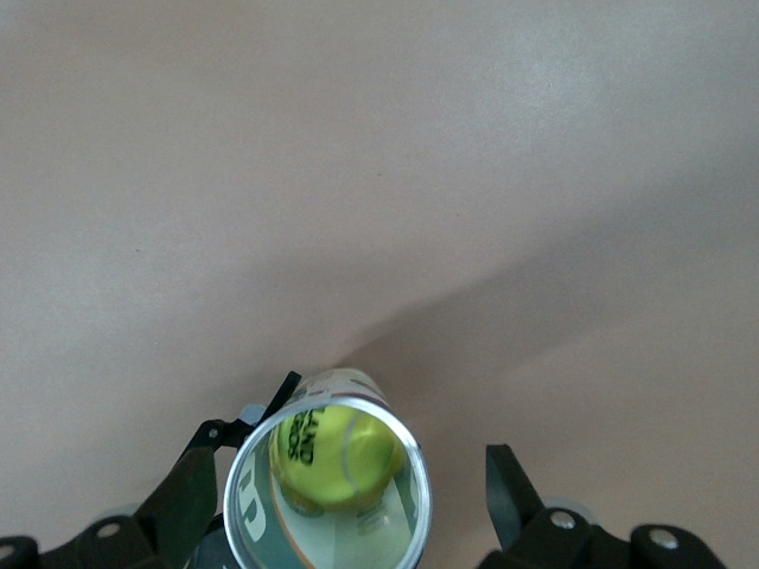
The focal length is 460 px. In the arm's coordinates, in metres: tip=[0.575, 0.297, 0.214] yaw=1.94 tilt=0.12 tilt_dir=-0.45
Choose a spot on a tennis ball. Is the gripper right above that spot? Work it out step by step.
Tennis ball: pixel (336, 456)
Where the gripper would land: (388, 309)
Offset right in the image ≈ -0.022 m
Offset up in the image ≈ -0.053 m
Image right, in the arm's axes = (cos(yaw), sin(yaw)) = (cos(1.94), sin(1.94)) = (-0.361, 0.933)
Image up, in the arm's axes = (-sin(yaw), cos(yaw)) = (-0.933, -0.361)
Move = offset right × image right + offset up × image up = -0.022 × (-0.361, 0.933) + (-0.053) × (-0.933, -0.361) = (0.057, -0.001) m
Goal = tip + move = (0.575, 0.297) + (0.057, -0.001) = (0.632, 0.296) m
Distance to move = √(0.057² + (-0.001)²) = 0.057 m
Lined up (within 0.02 m)? 0.057 ≥ 0.02, so no
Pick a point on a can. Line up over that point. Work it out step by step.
Can: pixel (273, 532)
Where the gripper would land: (388, 309)
Offset right in the image ≈ -0.049 m
Offset up in the image ≈ -0.077 m
Image right, in the arm's axes = (cos(yaw), sin(yaw)) = (cos(1.94), sin(1.94)) = (-0.361, 0.933)
Image up, in the arm's axes = (-sin(yaw), cos(yaw)) = (-0.933, -0.361)
Move = offset right × image right + offset up × image up = -0.049 × (-0.361, 0.933) + (-0.077) × (-0.933, -0.361) = (0.090, -0.018) m
Goal = tip + move = (0.575, 0.297) + (0.090, -0.018) = (0.665, 0.279) m
Distance to move = √(0.090² + (-0.018)²) = 0.092 m
Already lined up (within 0.02 m)? 0.092 ≥ 0.02, so no
